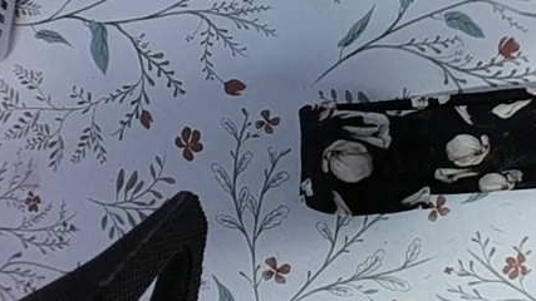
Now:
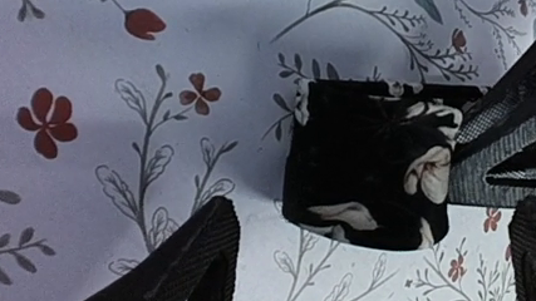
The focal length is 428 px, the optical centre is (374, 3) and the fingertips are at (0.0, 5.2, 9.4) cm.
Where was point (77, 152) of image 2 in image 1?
[202, 157]
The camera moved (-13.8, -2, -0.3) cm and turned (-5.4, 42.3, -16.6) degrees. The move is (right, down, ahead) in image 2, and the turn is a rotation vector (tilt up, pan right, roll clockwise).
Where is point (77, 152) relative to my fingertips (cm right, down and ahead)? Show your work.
Same point in image 1: (202, 157)
Lens distortion: noticeable, but triangulation still works here
Without the rotation = (202, 157) rotated by (5.4, -42.3, 16.6) degrees = (-591, 65)
Shift in x = -591 - 77 = -668 px
Pixels from centre = -591 - 374 = -965 px
Depth = (focal length * move right - pixels from centre * move ahead) / shift = (428 * (-13.8) - (-965) * (-0.3)) / (-668) = (-5906.4 - 289.5) / (-668) = -6195.9 / (-668) = 9.3 cm
Right of the camera ≈ -8.1 cm
Down from the camera ≈ 4.1 cm
Offset = (right, down, depth) - fingertips = (-8.1, 4.1, 9.3) - (0.0, 5.2, 9.4) = (-8.1, -1.1, -0.1) cm
Is that point where the fingertips would close? no
